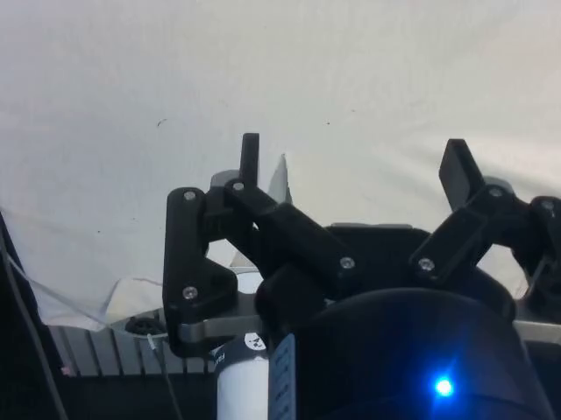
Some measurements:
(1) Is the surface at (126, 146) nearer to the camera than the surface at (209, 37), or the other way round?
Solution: The surface at (209, 37).
